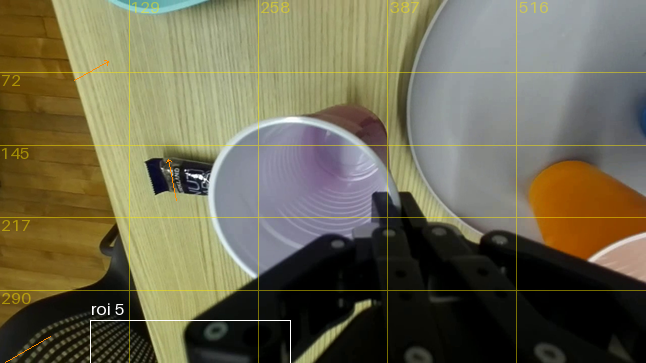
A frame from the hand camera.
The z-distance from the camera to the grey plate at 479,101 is 29cm.
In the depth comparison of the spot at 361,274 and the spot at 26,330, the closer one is the spot at 361,274.
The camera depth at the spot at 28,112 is 125cm.
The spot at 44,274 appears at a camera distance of 160cm.
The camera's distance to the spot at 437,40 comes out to 27cm.
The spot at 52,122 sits 125cm from the camera.
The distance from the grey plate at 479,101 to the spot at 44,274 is 193cm.
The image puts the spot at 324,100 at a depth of 31cm.
